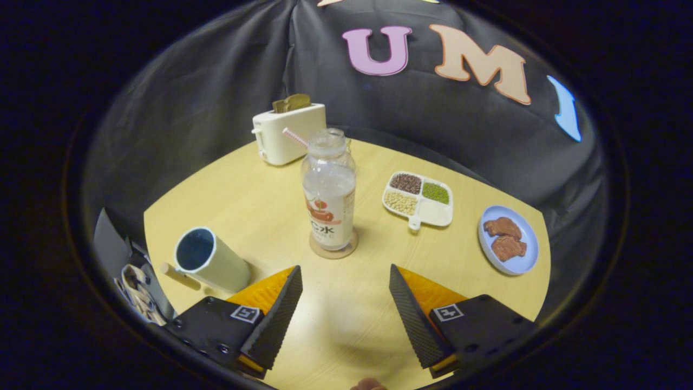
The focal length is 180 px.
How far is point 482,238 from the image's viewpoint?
0.865 feet

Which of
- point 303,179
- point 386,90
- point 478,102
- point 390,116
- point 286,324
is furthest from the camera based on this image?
point 390,116

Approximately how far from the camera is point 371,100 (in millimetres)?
587

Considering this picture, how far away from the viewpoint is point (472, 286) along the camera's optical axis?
8.55 inches

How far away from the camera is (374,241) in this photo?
0.979 ft

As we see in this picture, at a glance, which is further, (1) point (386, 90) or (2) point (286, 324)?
(1) point (386, 90)

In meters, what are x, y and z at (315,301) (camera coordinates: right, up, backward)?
(-0.052, -0.169, -0.219)

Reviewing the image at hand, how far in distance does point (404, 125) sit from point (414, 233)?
48.8 centimetres

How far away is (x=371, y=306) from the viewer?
0.700 ft

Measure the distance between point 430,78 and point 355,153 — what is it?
398mm

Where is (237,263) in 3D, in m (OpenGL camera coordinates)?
(-0.174, -0.109, -0.217)

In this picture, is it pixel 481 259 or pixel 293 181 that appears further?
pixel 293 181

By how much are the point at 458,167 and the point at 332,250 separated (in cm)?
55.2

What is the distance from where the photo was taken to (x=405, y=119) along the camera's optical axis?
564 millimetres

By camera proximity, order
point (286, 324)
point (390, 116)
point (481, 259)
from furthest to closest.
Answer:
point (390, 116) > point (481, 259) > point (286, 324)

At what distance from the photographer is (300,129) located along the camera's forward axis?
0.442m

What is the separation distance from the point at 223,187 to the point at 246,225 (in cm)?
21.2

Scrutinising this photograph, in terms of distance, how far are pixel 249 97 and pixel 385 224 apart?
2.924 feet

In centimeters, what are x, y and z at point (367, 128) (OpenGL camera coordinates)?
(7.1, 35.4, -68.5)

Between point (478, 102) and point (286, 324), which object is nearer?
point (286, 324)

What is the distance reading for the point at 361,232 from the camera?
1.026ft

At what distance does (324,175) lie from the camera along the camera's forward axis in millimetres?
166

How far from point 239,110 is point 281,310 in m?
0.930
